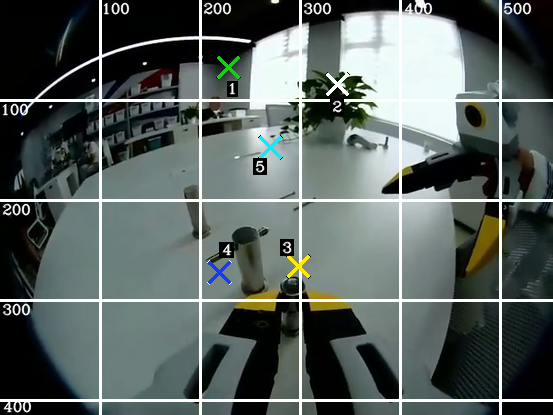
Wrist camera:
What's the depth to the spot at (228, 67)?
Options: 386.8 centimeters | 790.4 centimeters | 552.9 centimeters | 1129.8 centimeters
386.8 centimeters
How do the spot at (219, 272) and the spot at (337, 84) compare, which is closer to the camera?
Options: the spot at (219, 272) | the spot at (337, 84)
the spot at (219, 272)
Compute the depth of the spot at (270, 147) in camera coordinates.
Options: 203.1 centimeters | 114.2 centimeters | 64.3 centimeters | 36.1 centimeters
64.3 centimeters
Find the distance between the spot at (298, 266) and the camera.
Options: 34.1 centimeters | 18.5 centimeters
18.5 centimeters
